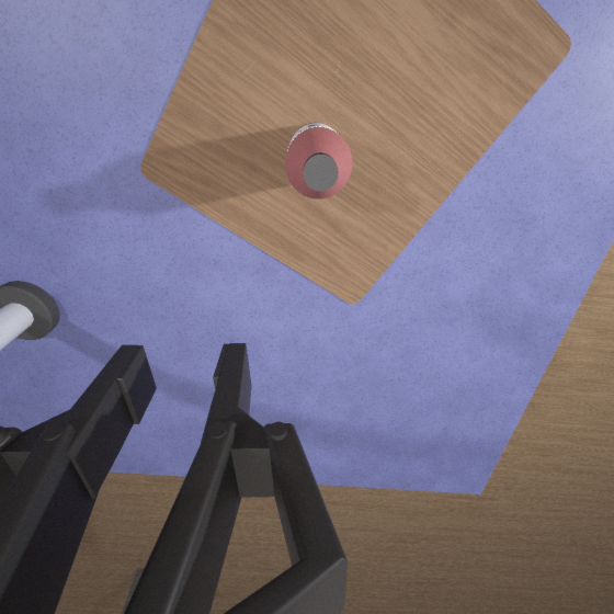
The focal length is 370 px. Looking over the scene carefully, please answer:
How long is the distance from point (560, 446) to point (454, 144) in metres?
2.211

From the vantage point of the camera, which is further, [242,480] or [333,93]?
[333,93]

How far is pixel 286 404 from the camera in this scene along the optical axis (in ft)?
2.145

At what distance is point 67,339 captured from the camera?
1.918 feet

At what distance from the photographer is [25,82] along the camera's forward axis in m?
0.418

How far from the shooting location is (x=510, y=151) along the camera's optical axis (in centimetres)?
45.8

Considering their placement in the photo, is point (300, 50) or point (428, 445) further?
point (428, 445)

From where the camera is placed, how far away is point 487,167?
0.466 metres

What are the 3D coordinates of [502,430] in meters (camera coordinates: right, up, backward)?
(0.364, -0.230, -0.690)

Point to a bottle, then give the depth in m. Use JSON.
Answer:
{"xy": [318, 163], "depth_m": 0.311}

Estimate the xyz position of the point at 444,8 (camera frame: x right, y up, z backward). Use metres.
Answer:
(0.144, 0.312, -0.388)

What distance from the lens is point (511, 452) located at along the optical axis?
2.048 metres

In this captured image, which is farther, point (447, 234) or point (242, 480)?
point (447, 234)

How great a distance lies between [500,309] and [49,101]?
65.4cm

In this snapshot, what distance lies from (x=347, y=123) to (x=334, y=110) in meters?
0.020

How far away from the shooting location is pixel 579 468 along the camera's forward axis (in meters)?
2.119

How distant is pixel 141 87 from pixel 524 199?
48.9cm

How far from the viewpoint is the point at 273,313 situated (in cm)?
56.5
